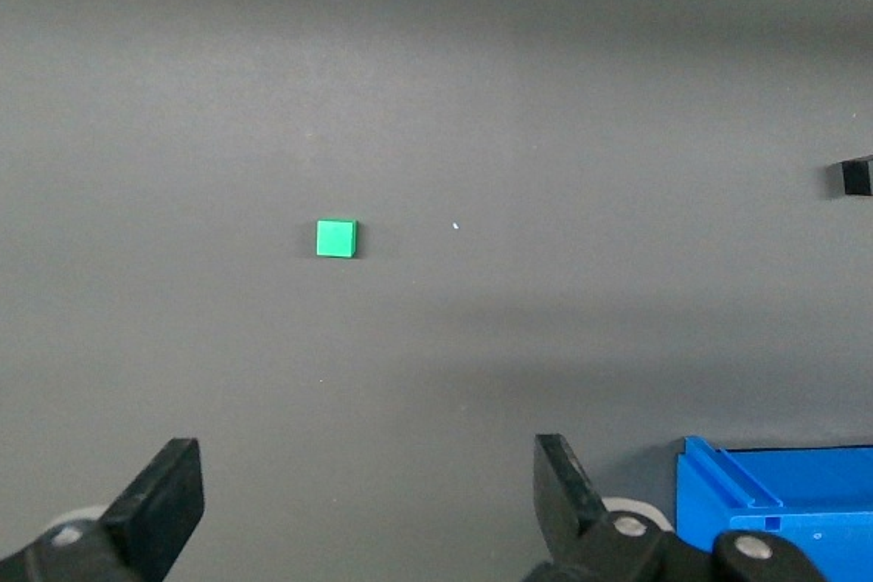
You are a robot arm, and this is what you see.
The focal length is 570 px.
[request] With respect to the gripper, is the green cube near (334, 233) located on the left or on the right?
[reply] Compared with the jaws, the green cube near (334, 233) is off to the left.
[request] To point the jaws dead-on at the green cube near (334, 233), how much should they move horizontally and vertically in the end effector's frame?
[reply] The sideways and vertical offset from the gripper's axis to the green cube near (334, 233) is 6.3 cm left and 5.1 cm up.
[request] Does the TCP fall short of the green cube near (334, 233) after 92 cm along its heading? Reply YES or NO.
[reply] NO.
